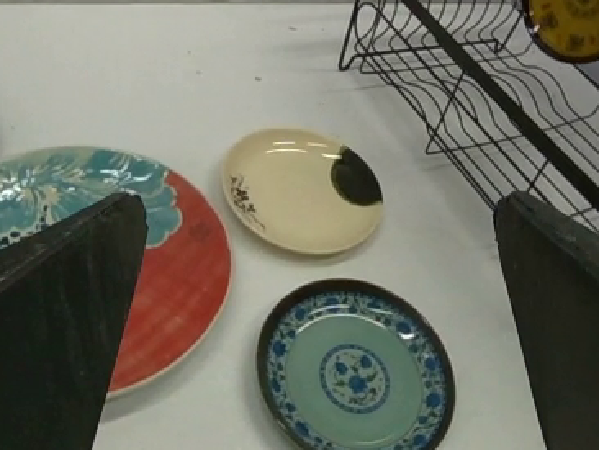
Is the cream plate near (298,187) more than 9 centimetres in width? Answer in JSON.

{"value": true}

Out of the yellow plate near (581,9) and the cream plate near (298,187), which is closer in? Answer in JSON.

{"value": "cream plate"}

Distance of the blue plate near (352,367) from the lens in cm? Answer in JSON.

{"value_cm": 47.5}

